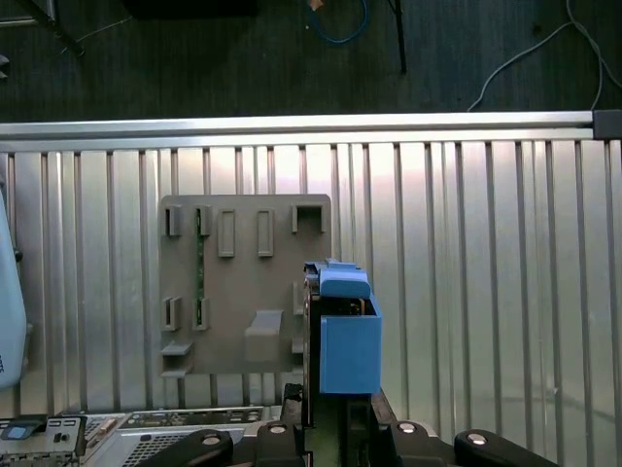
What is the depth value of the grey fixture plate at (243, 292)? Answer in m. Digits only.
0.463
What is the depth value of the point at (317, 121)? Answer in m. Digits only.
0.478
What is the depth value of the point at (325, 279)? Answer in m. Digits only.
0.123
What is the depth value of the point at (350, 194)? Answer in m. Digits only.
0.482
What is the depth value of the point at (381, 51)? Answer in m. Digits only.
1.320
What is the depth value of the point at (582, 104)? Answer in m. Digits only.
1.352
